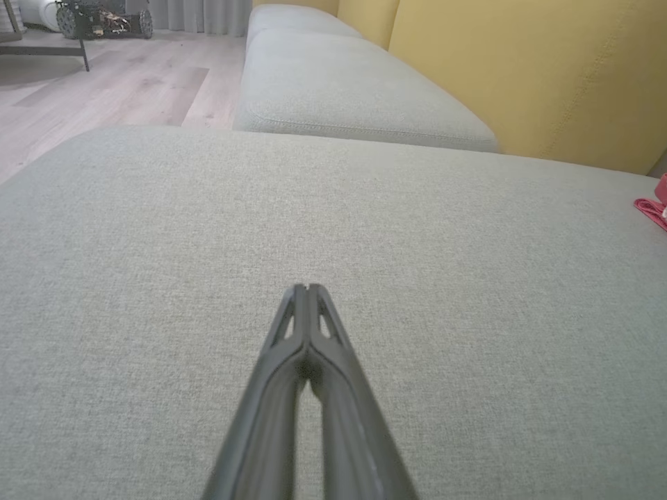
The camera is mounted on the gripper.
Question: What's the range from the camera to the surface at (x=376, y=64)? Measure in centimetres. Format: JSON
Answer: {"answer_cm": 101.7}

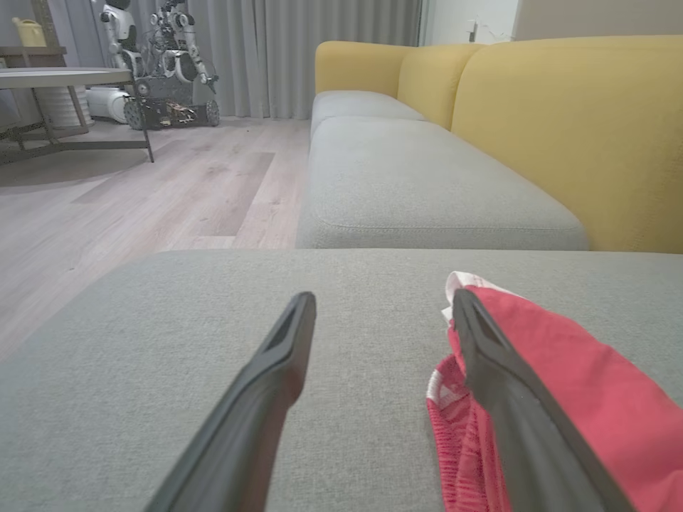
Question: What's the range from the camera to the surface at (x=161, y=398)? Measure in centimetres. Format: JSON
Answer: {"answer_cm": 24.5}

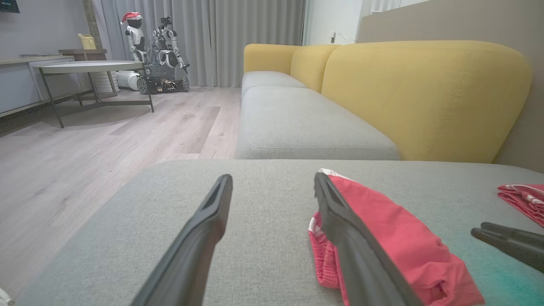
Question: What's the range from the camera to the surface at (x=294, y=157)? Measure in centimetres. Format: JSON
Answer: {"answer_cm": 65.7}

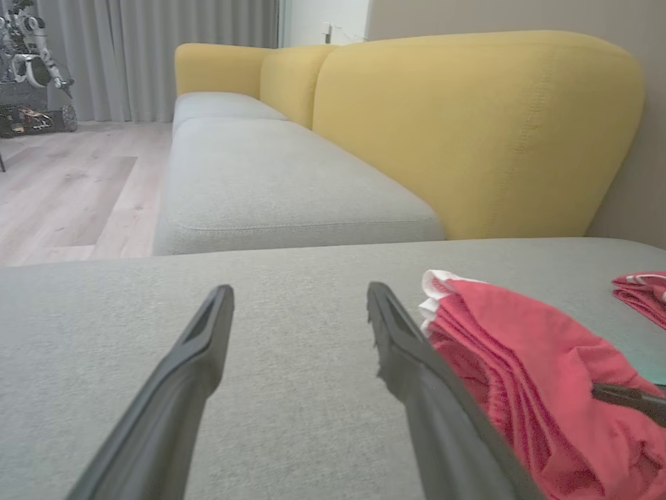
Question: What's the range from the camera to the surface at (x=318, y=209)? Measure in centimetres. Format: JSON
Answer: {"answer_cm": 62.5}

